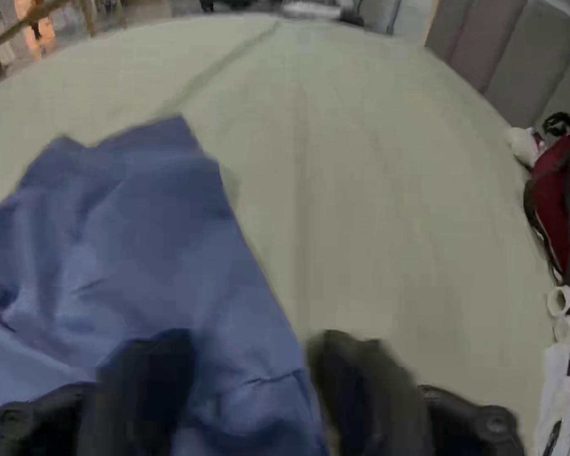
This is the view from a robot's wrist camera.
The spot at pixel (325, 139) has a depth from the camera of 0.17m.
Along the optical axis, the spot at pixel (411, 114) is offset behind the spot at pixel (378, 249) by 0.09m.
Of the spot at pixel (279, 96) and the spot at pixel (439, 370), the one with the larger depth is the spot at pixel (279, 96).
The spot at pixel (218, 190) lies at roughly 0.13m from the camera.
